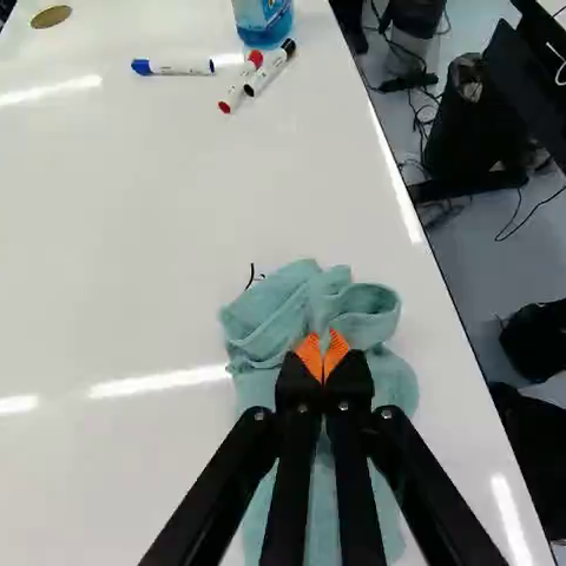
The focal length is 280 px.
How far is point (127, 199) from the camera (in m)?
0.317
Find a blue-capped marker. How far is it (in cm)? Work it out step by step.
Position in the image: (198, 67)
Edge pixels: (131, 66), (214, 66)
Apparent size = 214 − 131 = 83 px
Actual size ≈ 12.3 cm
Distance = focal length × actual size / apparent size = 280 × 12.3 / 83 = 41.5 cm
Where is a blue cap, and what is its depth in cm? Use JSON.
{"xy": [140, 65], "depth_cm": 39.5}
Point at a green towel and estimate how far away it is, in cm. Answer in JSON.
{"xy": [301, 300], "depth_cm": 18.9}
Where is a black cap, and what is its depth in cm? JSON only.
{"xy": [288, 46], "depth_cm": 41.0}
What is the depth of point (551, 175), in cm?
134.2
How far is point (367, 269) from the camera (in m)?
0.288
